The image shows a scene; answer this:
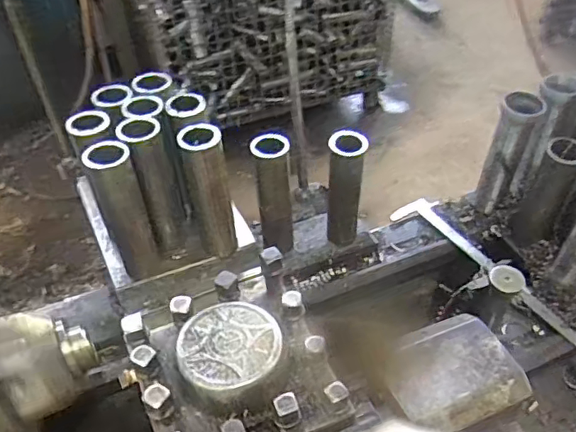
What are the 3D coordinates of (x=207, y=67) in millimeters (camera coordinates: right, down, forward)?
(-275, -515, 2141)

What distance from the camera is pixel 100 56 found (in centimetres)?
226.9

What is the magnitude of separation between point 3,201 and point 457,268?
1815 mm

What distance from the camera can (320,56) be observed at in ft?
7.366

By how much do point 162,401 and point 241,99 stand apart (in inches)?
76.61

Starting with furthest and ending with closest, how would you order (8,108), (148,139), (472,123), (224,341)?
(8,108)
(472,123)
(148,139)
(224,341)

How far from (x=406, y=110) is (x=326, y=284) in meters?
1.686

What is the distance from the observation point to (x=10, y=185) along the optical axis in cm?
220.0

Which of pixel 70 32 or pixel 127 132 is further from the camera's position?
pixel 70 32

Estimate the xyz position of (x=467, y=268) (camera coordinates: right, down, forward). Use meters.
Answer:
(0.296, 0.088, 0.890)

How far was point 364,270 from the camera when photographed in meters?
0.811

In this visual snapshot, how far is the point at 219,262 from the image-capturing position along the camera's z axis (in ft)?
2.314

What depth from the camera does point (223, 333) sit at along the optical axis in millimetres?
438

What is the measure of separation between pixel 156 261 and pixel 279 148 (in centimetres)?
20.3

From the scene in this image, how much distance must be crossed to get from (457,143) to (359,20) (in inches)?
24.47

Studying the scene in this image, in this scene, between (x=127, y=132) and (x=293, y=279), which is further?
(x=293, y=279)

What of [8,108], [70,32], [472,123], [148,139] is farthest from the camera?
[8,108]

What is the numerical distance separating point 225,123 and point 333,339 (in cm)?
160.5

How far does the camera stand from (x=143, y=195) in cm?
66.2

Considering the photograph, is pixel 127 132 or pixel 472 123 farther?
pixel 472 123

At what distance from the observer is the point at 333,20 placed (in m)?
2.169

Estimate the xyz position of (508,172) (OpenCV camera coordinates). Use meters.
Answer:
(0.322, -0.060, 0.803)

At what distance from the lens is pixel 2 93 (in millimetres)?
2444
